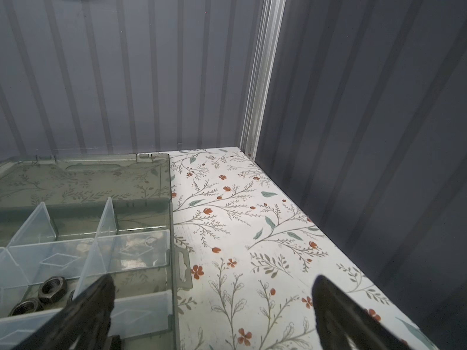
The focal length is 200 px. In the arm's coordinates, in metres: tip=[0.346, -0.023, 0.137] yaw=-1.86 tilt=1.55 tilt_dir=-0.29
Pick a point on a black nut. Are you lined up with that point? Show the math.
Black nut: pixel (52, 290)
Going straight down, the gripper lands: below the picture
Error right in the picture ≈ -0.152 m
Error up in the picture ≈ 0.069 m
Picture right, in the arm's axes = (cos(yaw), sin(yaw)) = (cos(-1.86), sin(-1.86)) = (-0.285, -0.958)
Picture up, in the arm's axes = (-sin(yaw), cos(yaw)) = (0.958, -0.285)
Move = error right × picture right + error up × picture up = -0.152 × (-0.285, -0.958) + 0.069 × (0.958, -0.285) = (0.109, 0.126) m
Goal = tip + move = (0.346, -0.023) + (0.109, 0.126) = (0.455, 0.103) m
Distance to move = √(0.109² + 0.126²) = 0.167 m
Lined up (within 0.02 m)? 0.167 ≥ 0.02, so no
